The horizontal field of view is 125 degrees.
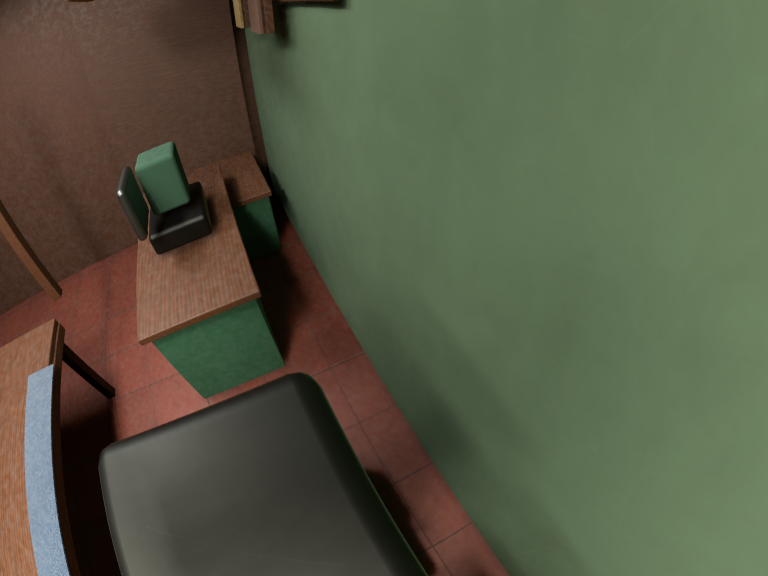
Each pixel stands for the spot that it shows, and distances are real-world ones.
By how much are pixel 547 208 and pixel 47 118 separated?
3807 millimetres

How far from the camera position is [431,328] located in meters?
1.251

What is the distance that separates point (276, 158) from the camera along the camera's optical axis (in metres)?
2.929

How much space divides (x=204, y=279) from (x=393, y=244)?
1.125 m

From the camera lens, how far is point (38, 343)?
1.410 metres

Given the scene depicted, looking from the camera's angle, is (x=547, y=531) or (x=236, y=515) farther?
(x=547, y=531)

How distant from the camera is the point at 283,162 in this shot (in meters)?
2.682

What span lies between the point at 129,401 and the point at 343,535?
2.543 meters

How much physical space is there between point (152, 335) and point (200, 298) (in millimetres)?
326

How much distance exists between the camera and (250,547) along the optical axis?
1.347 feet

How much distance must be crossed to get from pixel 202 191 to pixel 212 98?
1261 mm

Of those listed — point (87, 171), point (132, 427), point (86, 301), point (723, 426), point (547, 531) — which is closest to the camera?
point (723, 426)

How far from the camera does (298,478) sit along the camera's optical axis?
493 millimetres

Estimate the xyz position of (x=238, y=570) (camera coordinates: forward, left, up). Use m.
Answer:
(0.382, 0.222, -0.431)

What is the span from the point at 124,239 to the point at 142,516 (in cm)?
377.1

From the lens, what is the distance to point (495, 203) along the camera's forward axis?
702 mm

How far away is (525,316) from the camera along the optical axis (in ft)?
2.450

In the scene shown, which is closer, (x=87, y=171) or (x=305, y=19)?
(x=305, y=19)

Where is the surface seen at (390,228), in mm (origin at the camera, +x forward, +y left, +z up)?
(1251, -23, 214)

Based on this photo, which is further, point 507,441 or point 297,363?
point 297,363

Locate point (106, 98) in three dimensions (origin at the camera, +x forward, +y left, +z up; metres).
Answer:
(2.058, 2.398, 1.637)

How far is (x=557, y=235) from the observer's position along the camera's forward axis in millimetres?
579

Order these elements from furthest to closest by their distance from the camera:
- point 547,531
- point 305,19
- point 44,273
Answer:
1. point 44,273
2. point 305,19
3. point 547,531
